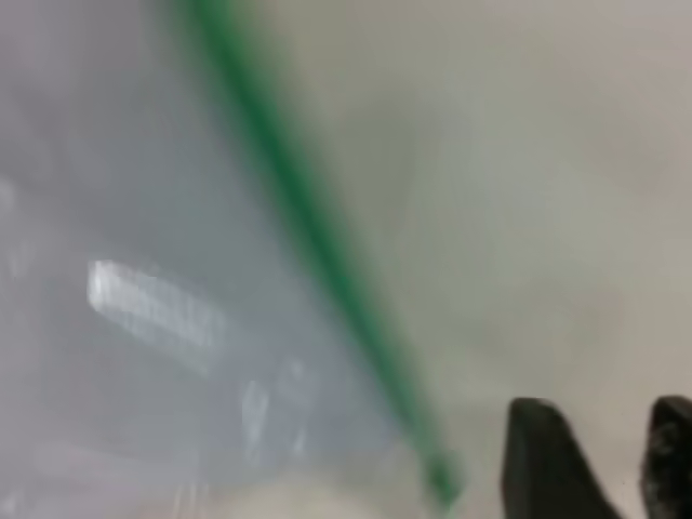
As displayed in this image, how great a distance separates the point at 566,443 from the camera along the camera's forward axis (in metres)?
0.106

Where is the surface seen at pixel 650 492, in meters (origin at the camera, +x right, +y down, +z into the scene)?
(0.059, 0.043, 0.126)

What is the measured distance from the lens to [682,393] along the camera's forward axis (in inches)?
8.38

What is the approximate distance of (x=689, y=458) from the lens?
0.368ft

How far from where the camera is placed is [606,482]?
0.211 metres

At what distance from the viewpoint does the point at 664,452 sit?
12.0 centimetres

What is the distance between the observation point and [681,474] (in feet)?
0.375

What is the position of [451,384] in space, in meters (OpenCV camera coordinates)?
(0.036, 0.039, 0.215)

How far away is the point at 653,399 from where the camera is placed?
0.214 metres

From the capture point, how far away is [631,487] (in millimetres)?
214

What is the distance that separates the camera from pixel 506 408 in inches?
8.41
